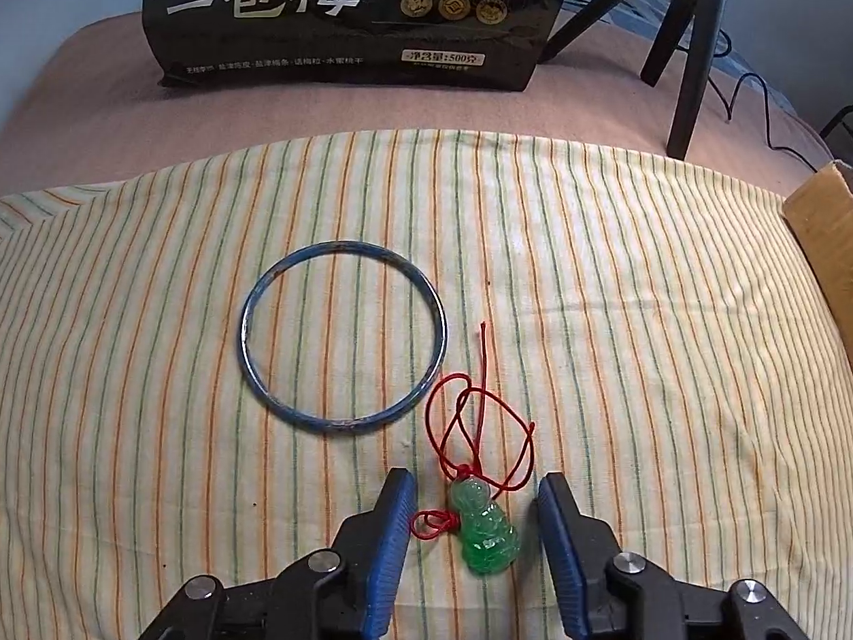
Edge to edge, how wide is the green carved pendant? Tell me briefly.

1.5 cm or so.

